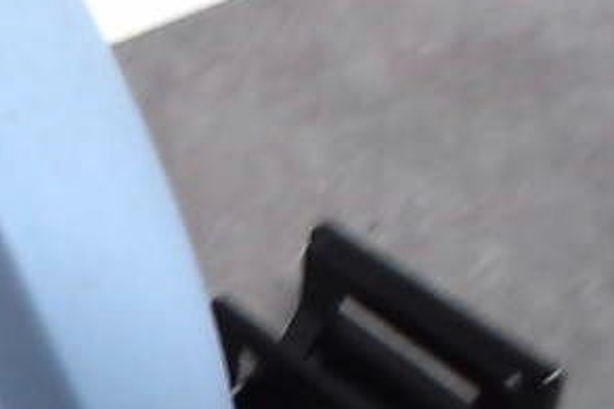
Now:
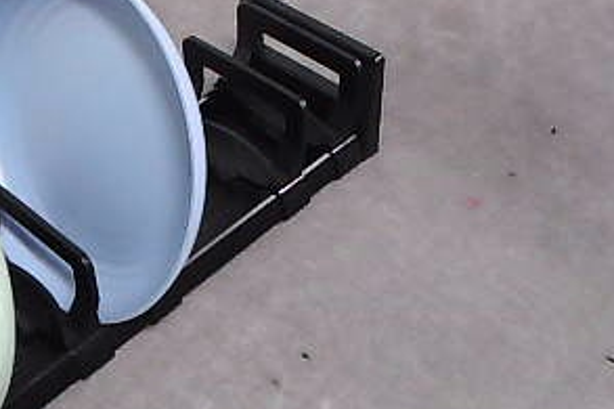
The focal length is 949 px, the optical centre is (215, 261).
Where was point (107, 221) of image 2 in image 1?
out of view
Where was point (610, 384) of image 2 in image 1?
out of view
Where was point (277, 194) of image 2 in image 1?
out of view
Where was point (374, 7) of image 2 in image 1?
[509, 254]
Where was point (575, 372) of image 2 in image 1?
out of view
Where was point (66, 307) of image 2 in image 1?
out of view
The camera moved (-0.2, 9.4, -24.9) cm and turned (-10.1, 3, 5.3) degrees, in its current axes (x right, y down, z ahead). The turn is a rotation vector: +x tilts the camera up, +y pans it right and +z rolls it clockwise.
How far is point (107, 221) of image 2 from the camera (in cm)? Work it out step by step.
Same point in image 1: out of view, so can't triangulate
Depth by eye ≈ 53.0 cm
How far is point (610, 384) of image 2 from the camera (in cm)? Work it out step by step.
Same point in image 1: out of view, so can't triangulate
Depth by eye ≈ 50.2 cm
